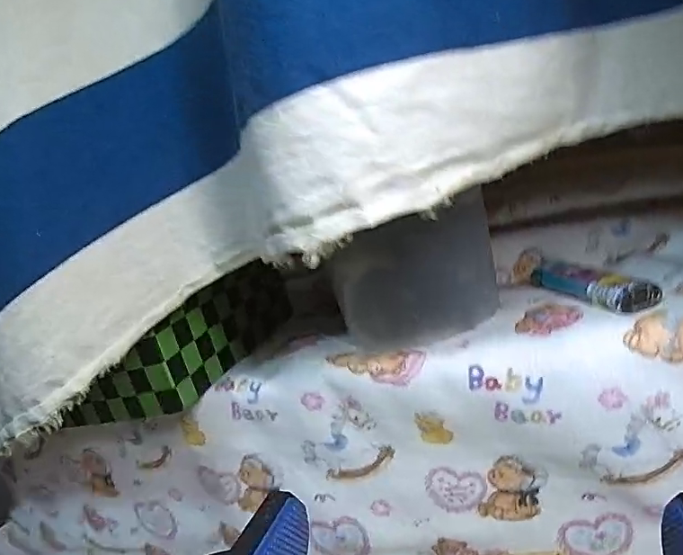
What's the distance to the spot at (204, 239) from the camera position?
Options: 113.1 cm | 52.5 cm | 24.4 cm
24.4 cm
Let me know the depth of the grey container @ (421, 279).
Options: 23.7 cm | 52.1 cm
23.7 cm
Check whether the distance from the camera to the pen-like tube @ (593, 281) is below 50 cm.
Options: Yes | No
Yes
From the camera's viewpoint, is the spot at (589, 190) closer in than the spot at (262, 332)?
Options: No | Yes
Yes
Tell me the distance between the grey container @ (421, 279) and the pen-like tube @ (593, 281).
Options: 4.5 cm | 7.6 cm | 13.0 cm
7.6 cm
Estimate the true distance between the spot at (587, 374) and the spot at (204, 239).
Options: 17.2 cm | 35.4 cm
17.2 cm
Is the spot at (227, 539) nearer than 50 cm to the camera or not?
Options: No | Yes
Yes
